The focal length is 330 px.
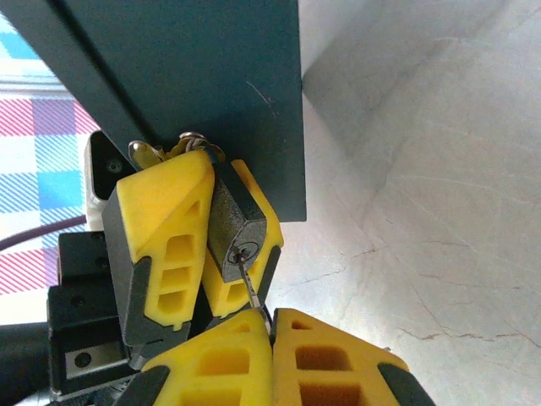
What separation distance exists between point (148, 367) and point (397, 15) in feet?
0.594

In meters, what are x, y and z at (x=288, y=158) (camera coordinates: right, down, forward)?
(0.009, -0.018, 0.134)

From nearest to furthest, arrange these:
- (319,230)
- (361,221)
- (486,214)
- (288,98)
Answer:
(288,98) → (486,214) → (361,221) → (319,230)

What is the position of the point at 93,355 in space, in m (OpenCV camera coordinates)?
(-0.071, 0.063, 0.136)

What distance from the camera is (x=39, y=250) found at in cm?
73.3

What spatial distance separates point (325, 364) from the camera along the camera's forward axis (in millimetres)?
74

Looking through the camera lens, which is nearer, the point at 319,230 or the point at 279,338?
the point at 279,338

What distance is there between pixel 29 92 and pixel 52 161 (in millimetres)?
168

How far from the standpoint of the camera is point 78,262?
0.148 m

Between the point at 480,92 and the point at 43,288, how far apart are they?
0.861m

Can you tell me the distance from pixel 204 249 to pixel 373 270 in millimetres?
122

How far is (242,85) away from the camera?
104 millimetres

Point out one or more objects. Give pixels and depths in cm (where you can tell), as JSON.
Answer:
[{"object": "small dark padlock", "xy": [230, 222], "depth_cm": 10.3}, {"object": "key", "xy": [251, 287]}]

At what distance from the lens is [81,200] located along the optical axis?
779mm

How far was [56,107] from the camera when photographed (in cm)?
78.8

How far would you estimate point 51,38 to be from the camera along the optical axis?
0.086 m

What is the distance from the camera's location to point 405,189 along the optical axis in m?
0.170

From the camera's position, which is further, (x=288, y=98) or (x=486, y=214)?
(x=486, y=214)
